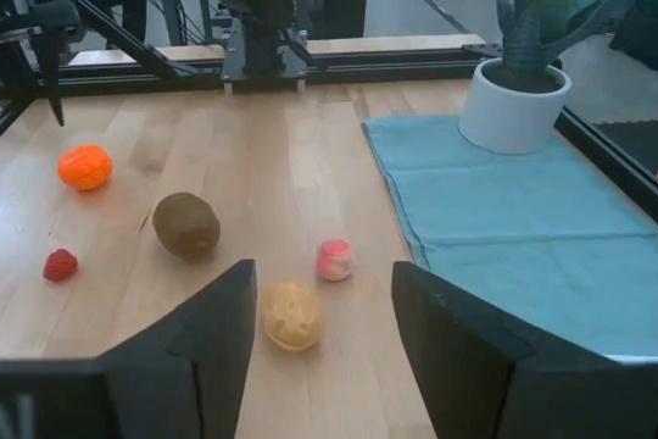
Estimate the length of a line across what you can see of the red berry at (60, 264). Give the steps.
Real size ≈ 2.7 cm
Opposite edges: (47, 278), (71, 254)
Size in the image = √((71 - 47)² + (278 - 254)²) = 34 px
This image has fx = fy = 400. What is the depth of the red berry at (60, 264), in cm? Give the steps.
Distance from the camera = focal length × real size / size in the image = 400 × 2.7 / 34 = 31.8 cm
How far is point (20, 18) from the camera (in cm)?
32.4
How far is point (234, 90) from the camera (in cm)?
59.1
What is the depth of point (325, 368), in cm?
27.3
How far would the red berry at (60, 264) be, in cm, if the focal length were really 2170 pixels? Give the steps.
Distance from the camera = focal length × real size / size in the image = 2170 × 2.7 / 34 = 172.3 cm
